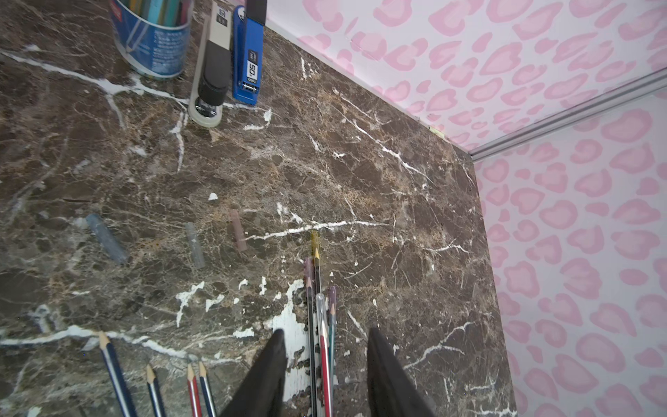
(1) Farther one, point x=347, y=310 or point x=133, y=183?
Solution: Between point x=133, y=183 and point x=347, y=310, the one that lies farther from the camera is point x=347, y=310.
(2) Farther one, point x=219, y=211 or point x=364, y=193?
Solution: Between point x=364, y=193 and point x=219, y=211, the one that lies farther from the camera is point x=364, y=193.
(3) Farther one, point x=490, y=387 or point x=64, y=48?
Solution: Between point x=64, y=48 and point x=490, y=387, the one that lies farther from the camera is point x=490, y=387.
(4) Is point x=152, y=86 in excess of 5 in from the lens?
Solution: yes
(5) For the log: distance between point x=490, y=387 and point x=347, y=310?
Solution: Straight-line distance, point x=490, y=387 to point x=347, y=310: 17.5 in.
(6) Estimate the distance that separates point x=152, y=86 and point x=219, y=211.
Solution: The real-world distance between point x=152, y=86 and point x=219, y=211 is approximately 6.0 in.
